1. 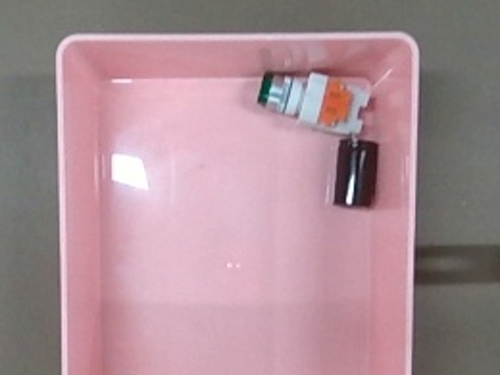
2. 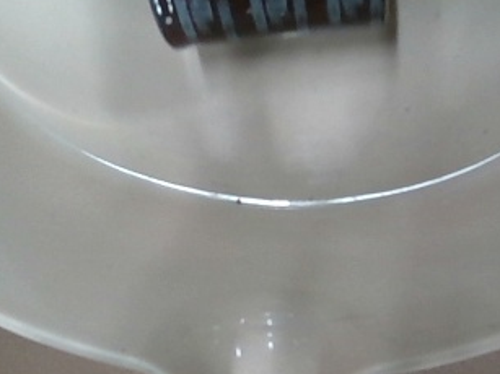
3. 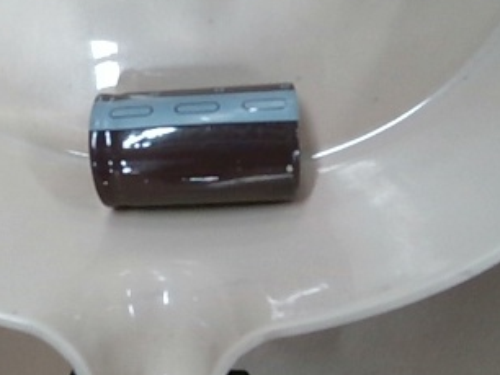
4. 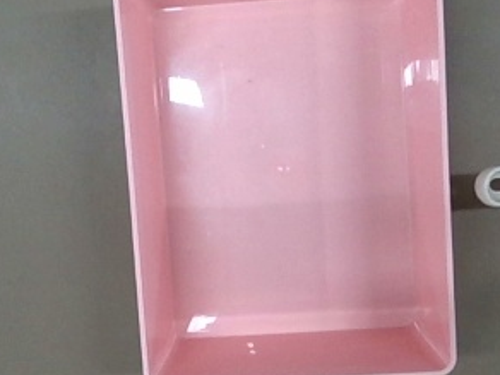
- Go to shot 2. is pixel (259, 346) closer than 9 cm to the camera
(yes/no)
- No
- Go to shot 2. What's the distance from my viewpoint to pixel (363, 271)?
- Looks like 15.1 cm.
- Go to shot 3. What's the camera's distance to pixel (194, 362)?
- The depth is 13.1 cm.
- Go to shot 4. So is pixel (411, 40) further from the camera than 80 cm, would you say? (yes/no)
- No
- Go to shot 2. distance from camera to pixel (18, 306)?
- Its depth is about 13.5 cm.
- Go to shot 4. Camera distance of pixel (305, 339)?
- 58.8 cm or so.
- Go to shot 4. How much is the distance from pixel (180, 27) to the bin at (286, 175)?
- Approximately 16.1 cm.
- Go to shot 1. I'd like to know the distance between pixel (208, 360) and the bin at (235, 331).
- My estimate is 3.3 cm.
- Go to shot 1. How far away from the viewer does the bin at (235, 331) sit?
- 60.2 cm, roughly.
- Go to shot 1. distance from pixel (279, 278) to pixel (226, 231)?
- I get 5.8 cm.
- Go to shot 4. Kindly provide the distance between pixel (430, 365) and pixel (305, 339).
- Around 11.6 cm.
